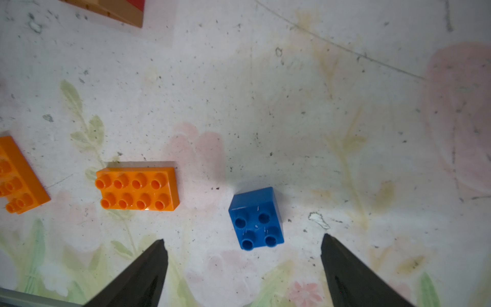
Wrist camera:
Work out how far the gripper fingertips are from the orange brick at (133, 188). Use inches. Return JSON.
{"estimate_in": 3.7}
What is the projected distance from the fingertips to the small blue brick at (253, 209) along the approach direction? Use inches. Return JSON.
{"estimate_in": 0.9}
